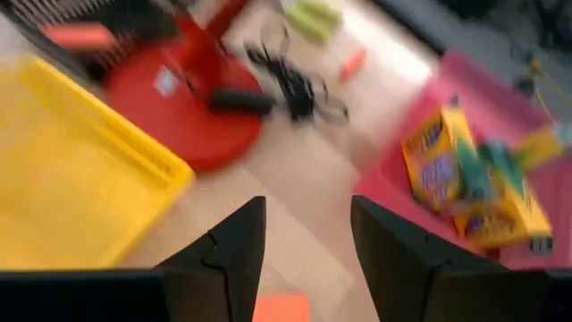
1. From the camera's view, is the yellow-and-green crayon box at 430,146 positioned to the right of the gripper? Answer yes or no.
yes
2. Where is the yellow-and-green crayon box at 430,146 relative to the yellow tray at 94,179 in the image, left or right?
right
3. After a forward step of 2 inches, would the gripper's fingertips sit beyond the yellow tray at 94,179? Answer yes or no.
no
